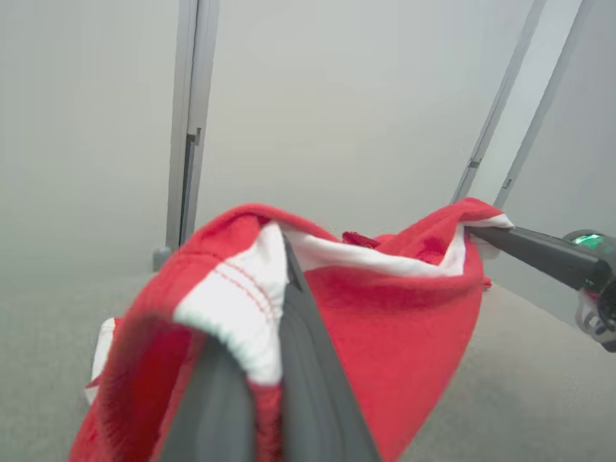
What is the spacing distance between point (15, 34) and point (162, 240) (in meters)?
0.42

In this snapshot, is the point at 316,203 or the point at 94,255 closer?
the point at 94,255

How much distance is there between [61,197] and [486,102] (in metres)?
1.25

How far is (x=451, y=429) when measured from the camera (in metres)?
0.28

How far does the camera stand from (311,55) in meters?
0.67

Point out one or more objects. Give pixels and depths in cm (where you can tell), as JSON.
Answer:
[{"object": "white band", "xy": [242, 307]}, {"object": "cloth", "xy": [396, 347], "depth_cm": 15.2}]

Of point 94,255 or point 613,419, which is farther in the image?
point 94,255

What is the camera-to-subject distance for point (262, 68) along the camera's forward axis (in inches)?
24.34

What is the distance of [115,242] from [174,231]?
0.392 feet

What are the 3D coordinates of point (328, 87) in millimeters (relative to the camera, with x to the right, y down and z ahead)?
(47, -334, 732)

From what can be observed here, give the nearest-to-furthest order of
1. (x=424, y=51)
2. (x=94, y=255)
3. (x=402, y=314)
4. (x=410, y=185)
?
(x=402, y=314) → (x=94, y=255) → (x=424, y=51) → (x=410, y=185)

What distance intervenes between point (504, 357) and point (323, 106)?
59.9 cm

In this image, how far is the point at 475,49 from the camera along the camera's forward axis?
957 mm

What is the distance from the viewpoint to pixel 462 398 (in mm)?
317

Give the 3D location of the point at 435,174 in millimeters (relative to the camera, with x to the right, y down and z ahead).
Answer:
(436, -196, 1136)

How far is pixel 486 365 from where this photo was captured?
371 mm

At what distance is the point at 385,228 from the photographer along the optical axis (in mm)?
1110

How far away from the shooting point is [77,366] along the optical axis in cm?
24.1
